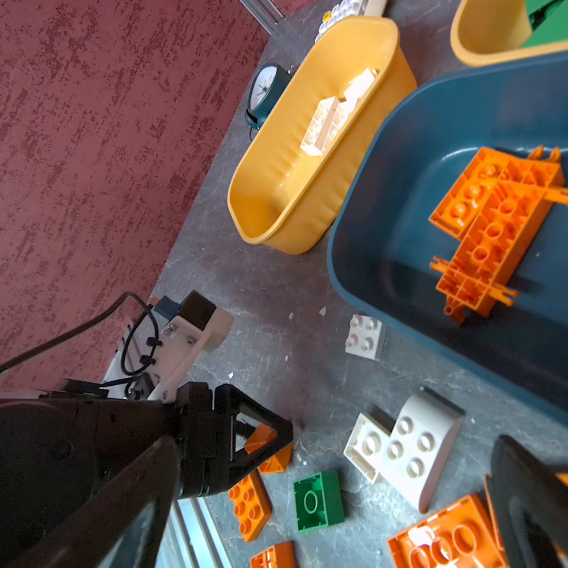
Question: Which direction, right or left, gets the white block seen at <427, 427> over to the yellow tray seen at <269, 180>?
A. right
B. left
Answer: B. left

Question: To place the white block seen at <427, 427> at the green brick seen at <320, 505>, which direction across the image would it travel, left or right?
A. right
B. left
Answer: B. left

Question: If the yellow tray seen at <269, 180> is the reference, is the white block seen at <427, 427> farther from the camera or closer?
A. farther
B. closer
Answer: B. closer

